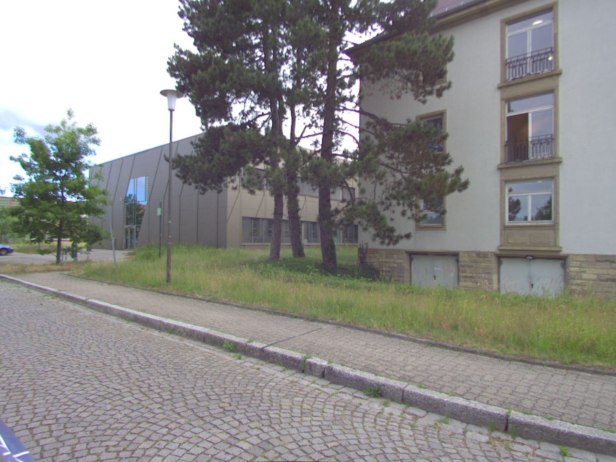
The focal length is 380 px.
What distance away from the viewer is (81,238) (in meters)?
18.4

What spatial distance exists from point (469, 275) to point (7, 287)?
59.3 ft

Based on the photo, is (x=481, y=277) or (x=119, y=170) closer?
(x=481, y=277)

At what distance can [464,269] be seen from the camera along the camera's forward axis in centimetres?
1802

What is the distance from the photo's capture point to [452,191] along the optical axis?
46.6 ft

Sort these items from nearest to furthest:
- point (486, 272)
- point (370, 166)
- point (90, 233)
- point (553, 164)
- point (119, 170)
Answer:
1. point (370, 166)
2. point (553, 164)
3. point (486, 272)
4. point (90, 233)
5. point (119, 170)

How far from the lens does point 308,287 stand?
10.2 metres

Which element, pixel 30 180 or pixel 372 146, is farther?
pixel 30 180

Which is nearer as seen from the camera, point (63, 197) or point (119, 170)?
point (63, 197)

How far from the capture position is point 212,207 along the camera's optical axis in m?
30.5

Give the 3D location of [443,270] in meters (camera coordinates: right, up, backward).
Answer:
(6.61, -1.86, -19.06)

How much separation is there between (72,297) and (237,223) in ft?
67.3

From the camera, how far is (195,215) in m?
32.1

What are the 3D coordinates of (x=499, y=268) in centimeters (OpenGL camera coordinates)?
(852, -161, -1748)

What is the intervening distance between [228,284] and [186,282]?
1.56 meters

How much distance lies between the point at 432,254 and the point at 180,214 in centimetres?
2249

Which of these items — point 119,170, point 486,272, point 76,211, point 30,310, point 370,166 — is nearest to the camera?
point 30,310

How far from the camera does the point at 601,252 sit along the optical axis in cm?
1492

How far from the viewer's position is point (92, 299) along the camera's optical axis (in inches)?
365

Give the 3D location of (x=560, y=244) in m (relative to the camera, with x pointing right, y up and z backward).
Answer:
(10.07, -0.52, -15.71)

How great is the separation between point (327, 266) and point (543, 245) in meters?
9.10

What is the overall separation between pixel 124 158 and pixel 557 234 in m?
39.3

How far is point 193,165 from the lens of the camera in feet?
47.9
